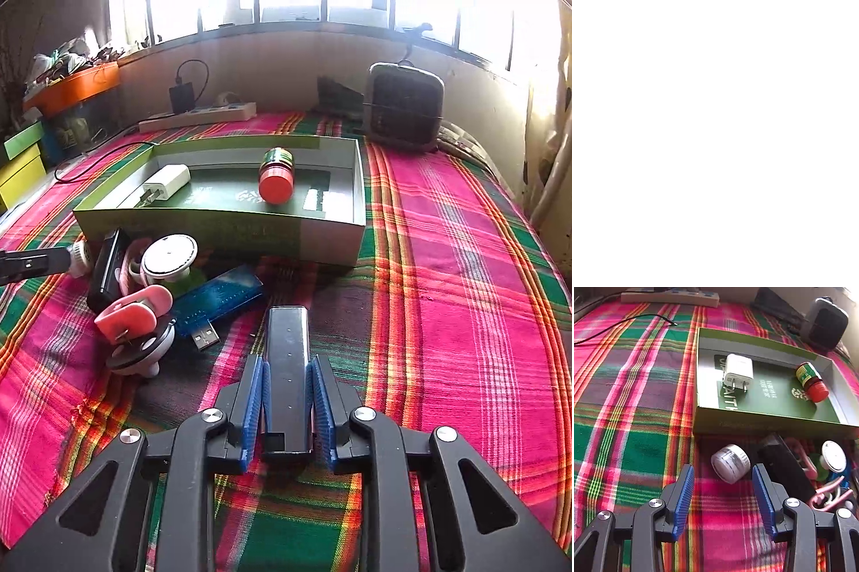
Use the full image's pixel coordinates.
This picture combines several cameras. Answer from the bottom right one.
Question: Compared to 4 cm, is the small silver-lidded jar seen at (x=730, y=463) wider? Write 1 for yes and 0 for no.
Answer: 0

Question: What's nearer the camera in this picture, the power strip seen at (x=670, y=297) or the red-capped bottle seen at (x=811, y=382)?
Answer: The red-capped bottle is the nearer one.

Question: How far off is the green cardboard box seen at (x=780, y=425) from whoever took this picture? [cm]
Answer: Looks like 15.6 cm.

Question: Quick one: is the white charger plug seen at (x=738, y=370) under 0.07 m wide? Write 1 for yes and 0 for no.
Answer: 1

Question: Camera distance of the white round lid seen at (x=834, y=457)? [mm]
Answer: Roughly 144 mm.

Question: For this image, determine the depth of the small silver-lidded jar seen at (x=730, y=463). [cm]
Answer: It's roughly 12.5 cm from the lens.

